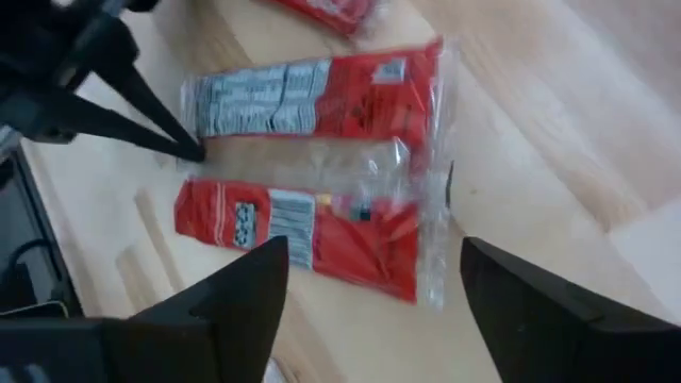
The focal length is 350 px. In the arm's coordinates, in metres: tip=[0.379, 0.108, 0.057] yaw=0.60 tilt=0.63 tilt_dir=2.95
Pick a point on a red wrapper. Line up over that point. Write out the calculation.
Red wrapper: at (327, 232)
Where the gripper would land: (424, 239)
Gap right in the picture ≈ -0.040 m
Gap up in the picture ≈ 0.003 m
Picture right, in the arm's axes = (cos(yaw), sin(yaw)) = (cos(0.60), sin(0.60)) = (0.825, 0.565)
Picture up, in the arm's axes = (-sin(yaw), cos(yaw)) = (-0.565, 0.825)
Move = gap right · picture right + gap up · picture up = -0.040 · (0.825, 0.565) + 0.003 · (-0.565, 0.825) = (-0.035, -0.020) m
New position = tip + move = (0.379, 0.108) + (-0.035, -0.020) = (0.344, 0.088) m
Length of the move = √((-0.035)² + (-0.020)²) = 0.040 m
Lined up to begin with (within 0.02 m)? 0.040 ≥ 0.02, so no
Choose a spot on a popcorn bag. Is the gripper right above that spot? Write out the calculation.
Popcorn bag: at (322, 131)
Where the gripper would land: (424, 239)
Gap right in the picture ≈ -0.045 m
Gap up in the picture ≈ 0.054 m
Picture right, in the arm's axes = (cos(yaw), sin(yaw)) = (cos(0.60), sin(0.60)) = (0.825, 0.565)
Picture up, in the arm's axes = (-sin(yaw), cos(yaw)) = (-0.565, 0.825)
Move = gap right · picture right + gap up · picture up = -0.045 · (0.825, 0.565) + 0.054 · (-0.565, 0.825) = (-0.068, 0.019) m
New position = tip + move = (0.379, 0.108) + (-0.068, 0.019) = (0.311, 0.127) m
Length of the move = √((-0.068)² + 0.019²) = 0.071 m
Lined up (within 0.02 m)? 0.071 ≥ 0.02, so no
